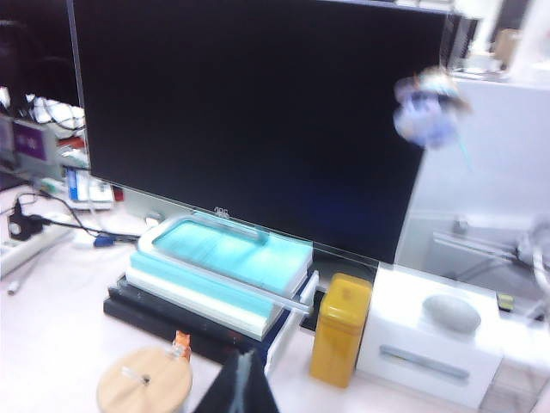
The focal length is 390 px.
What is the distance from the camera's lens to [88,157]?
2.212 feet

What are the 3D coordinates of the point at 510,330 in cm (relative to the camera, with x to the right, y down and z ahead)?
(31.0, 16.9, 52.8)

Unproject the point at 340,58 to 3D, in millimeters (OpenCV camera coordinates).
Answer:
(68, -165, 441)

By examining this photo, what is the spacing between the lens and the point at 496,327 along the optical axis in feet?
1.722

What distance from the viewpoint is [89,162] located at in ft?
2.232

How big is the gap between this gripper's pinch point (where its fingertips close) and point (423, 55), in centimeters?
39.8

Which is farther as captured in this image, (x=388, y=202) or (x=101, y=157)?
(x=101, y=157)

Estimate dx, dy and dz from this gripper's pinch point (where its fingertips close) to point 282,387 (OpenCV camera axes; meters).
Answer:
(0.012, 0.222, 0.463)

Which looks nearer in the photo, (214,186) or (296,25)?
(296,25)

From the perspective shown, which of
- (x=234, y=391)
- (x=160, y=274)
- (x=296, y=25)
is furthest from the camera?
(x=160, y=274)

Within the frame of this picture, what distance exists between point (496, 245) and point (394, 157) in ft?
1.045

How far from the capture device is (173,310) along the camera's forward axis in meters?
0.609

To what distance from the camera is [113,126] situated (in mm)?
622

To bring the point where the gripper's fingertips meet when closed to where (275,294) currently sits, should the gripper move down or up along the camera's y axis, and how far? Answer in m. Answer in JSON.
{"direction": "down", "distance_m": 0.095}

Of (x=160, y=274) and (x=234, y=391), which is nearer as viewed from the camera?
(x=234, y=391)

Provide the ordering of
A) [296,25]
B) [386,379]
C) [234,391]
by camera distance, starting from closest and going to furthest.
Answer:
[234,391] < [296,25] < [386,379]

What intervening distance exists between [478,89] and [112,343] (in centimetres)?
69.0

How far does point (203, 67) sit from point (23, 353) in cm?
48.2

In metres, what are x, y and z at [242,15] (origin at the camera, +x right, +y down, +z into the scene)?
(-0.044, -0.225, 0.468)

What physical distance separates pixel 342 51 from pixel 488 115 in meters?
0.324

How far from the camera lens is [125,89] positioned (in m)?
0.584

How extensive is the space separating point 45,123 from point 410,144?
922 millimetres

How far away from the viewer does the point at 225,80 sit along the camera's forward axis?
0.511 metres

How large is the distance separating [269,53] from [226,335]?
39.2 cm

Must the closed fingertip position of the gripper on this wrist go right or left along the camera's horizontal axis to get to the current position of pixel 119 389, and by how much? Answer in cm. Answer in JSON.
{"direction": "left", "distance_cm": 17.1}

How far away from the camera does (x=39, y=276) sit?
717 millimetres

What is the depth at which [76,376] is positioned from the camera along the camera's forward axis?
21.35 inches
